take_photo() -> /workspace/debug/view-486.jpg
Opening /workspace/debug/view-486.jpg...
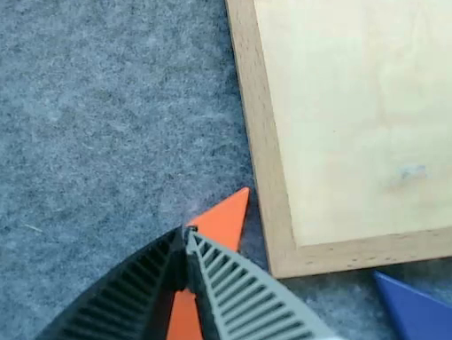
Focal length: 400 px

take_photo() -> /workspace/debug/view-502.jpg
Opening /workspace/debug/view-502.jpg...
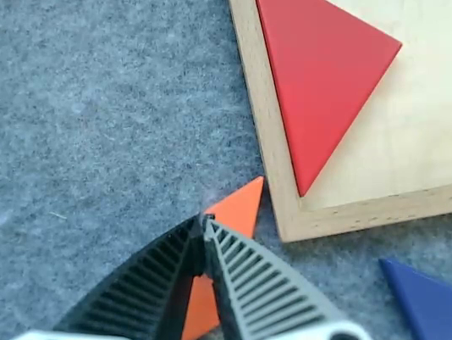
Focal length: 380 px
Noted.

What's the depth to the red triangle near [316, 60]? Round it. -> 14 cm
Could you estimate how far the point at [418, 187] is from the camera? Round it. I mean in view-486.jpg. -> 14 cm
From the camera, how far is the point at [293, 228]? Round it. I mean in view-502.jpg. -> 13 cm
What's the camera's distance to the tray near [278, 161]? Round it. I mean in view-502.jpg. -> 14 cm
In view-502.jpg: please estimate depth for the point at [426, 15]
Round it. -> 15 cm
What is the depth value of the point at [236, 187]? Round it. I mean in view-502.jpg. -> 14 cm
